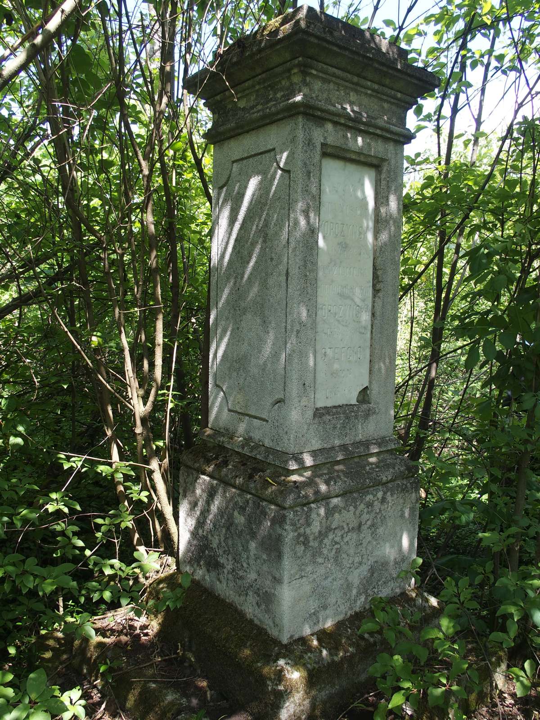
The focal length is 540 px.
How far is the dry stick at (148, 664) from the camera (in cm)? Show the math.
Edge pixels: (113, 674), (176, 656)
Actual size: about 28.3 cm
Size in the image = sqrt((176 - 113)^2 + (674 - 656)^2) = 66 px
Depth = focal length * actual size / size in the image = 540 * 28.3 / 66 = 231.5 cm
